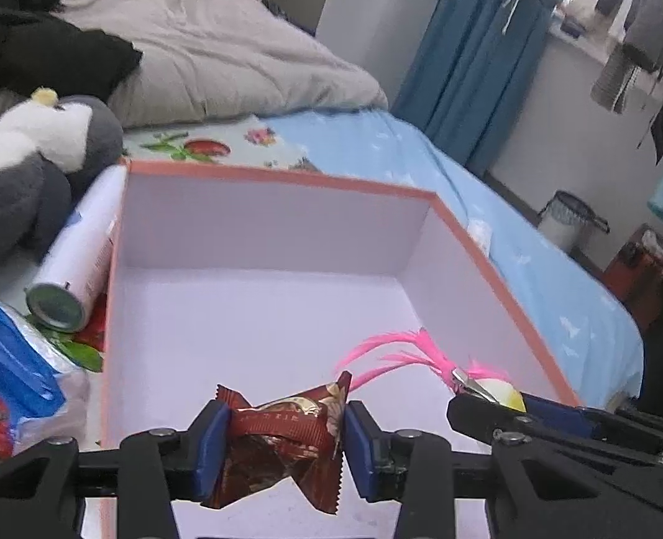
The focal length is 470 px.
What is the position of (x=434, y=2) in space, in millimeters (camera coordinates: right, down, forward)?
(551, -1375, 2073)

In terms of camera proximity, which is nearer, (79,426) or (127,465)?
(127,465)

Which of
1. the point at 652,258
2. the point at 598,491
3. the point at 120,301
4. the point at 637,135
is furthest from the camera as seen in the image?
the point at 637,135

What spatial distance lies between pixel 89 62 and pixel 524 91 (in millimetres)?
2118

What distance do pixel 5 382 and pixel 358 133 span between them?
2.403ft

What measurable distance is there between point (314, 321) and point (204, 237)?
130 mm

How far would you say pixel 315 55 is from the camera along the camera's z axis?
98.6cm

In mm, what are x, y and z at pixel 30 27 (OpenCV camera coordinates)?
(-367, -316, 436)

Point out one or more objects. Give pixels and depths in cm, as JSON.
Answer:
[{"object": "dark red snack packet", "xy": [280, 448], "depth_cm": 13.0}, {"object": "open pink box", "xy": [271, 224], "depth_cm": 43.8}, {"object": "white spray can", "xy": [84, 255], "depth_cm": 34.7}, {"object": "grey duvet", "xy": [227, 50], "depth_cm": 79.7}]

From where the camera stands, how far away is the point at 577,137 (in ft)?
6.44

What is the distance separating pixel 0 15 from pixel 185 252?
42.0 cm

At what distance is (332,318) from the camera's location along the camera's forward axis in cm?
44.9

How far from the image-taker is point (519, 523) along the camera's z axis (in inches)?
2.37

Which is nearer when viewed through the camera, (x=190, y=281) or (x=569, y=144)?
(x=190, y=281)

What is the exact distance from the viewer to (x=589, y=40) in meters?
1.34

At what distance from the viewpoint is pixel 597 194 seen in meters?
1.96

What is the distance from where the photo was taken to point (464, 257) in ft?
1.39

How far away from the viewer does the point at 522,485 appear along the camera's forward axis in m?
0.07
